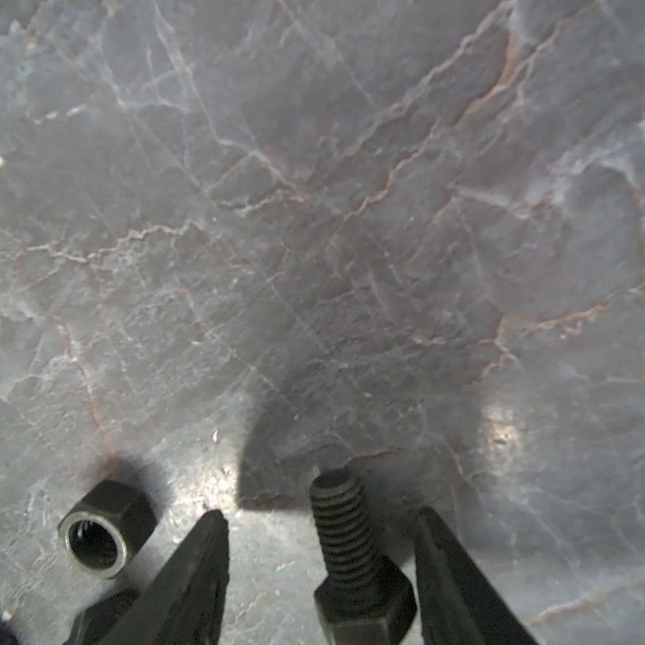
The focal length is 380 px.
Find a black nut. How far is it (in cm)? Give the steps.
Location: (107, 526)
Edges: (82, 499), (135, 553)
Size in the image = sqrt((135 - 82)^2 + (553 - 499)^2) = 76 px
Physical size ≈ 2.0 cm
Depth = focal length * physical size / size in the image = 380 * 2.0 / 76 = 10.0 cm
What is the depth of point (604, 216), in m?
0.07
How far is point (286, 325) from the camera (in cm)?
9.1
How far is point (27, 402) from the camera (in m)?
0.11
